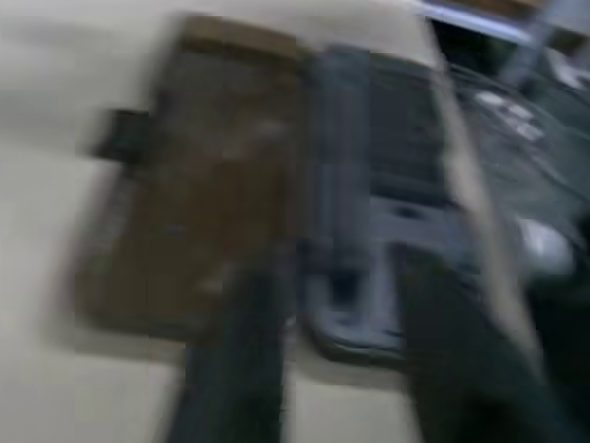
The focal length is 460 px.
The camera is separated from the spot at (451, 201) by 221 mm.
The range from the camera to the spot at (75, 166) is 190 mm.
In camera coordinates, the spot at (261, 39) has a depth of 276 mm.
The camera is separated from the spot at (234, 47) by 263 mm.
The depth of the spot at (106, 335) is 150 mm.
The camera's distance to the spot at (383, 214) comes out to 203 mm.
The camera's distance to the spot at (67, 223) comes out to 174 mm.
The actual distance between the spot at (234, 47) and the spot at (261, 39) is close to 21 mm.
